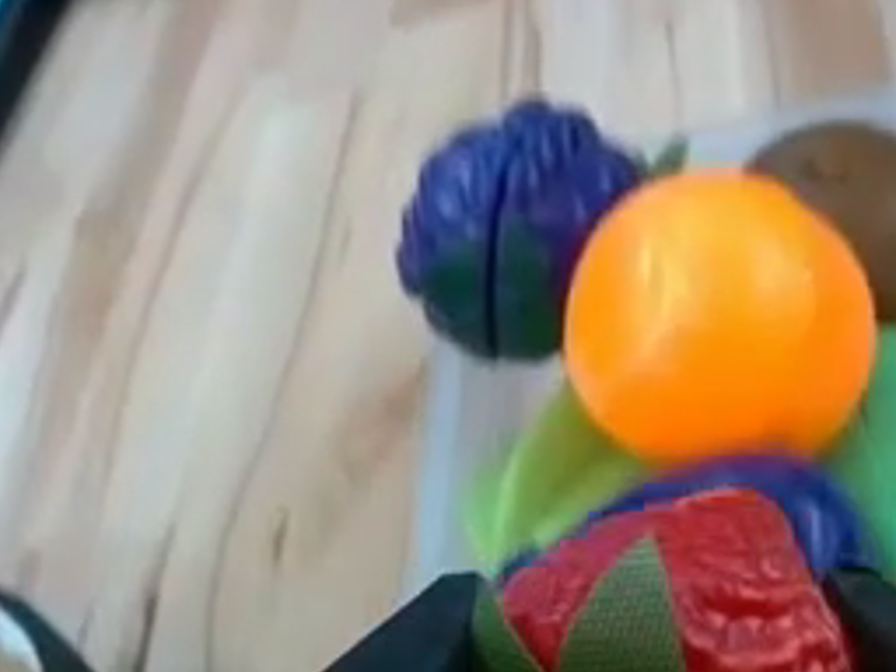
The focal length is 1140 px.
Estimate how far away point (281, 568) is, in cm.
29.8
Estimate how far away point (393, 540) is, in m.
0.29
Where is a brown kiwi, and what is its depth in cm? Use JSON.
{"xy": [848, 166], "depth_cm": 22.1}
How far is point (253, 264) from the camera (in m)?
0.38
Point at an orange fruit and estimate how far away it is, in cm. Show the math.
Location: (722, 302)
Endpoints: (568, 318), (873, 318)
Size in the image = 873 - 568 = 305 px
Actual size ≈ 5.1 cm
Distance = focal length * actual size / size in the image = 1140 * 5.1 / 305 = 19.1 cm
